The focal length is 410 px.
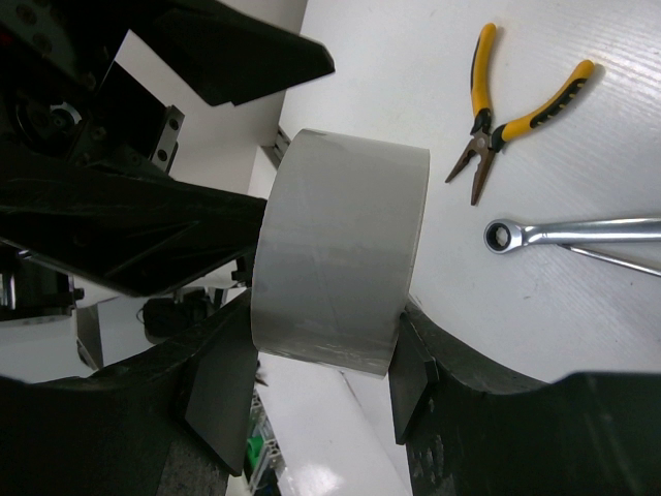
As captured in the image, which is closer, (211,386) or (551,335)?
(211,386)

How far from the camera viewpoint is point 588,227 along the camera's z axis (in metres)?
0.310

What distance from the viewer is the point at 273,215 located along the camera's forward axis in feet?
0.386

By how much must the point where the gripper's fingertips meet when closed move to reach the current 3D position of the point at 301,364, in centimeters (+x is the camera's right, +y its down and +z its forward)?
(-6.6, 20.4, 60.8)

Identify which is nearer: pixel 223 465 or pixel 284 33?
pixel 223 465

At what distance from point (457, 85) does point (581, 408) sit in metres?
0.424

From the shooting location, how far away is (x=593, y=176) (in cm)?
30.6

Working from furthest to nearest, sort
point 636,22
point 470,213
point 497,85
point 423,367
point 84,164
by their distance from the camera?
point 470,213 → point 497,85 → point 636,22 → point 84,164 → point 423,367

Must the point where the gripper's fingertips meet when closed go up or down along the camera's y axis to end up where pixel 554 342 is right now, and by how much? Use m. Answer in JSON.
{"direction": "down", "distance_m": 0.064}

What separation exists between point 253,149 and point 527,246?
0.616 m

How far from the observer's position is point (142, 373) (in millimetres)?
70

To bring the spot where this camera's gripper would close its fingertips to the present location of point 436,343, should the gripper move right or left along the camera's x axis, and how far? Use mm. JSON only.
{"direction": "right", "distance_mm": 28}

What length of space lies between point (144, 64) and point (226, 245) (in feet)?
2.045

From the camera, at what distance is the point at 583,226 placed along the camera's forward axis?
0.313m

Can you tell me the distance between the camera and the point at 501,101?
1.204 feet

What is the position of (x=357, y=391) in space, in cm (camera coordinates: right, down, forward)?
(2.7, 21.6, 59.8)

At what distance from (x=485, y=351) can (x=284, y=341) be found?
33.2 centimetres

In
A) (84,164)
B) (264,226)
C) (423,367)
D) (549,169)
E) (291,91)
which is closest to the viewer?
(423,367)

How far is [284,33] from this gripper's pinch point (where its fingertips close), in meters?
0.112

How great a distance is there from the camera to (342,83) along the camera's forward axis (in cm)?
57.8

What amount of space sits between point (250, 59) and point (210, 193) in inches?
3.11

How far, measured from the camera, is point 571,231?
321mm

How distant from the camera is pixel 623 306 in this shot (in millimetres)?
295

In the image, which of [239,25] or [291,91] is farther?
[291,91]

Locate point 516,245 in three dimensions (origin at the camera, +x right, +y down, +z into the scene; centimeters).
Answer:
(15.7, 0.0, 35.8)

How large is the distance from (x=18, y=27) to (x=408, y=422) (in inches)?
7.08

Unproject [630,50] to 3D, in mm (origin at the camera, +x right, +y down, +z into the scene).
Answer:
(203, -136, 280)
